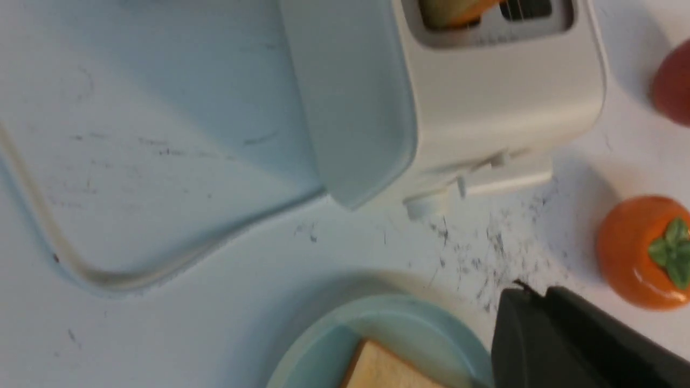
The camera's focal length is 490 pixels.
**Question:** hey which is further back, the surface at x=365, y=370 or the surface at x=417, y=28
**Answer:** the surface at x=365, y=370

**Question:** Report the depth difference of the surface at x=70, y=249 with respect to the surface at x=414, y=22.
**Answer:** 98 mm

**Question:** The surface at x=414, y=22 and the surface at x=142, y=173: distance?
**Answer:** 209 mm

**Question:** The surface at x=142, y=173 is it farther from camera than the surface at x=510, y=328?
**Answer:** yes

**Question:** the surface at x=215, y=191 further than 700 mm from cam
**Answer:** no

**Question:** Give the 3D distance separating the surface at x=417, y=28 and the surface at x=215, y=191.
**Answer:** 188 mm

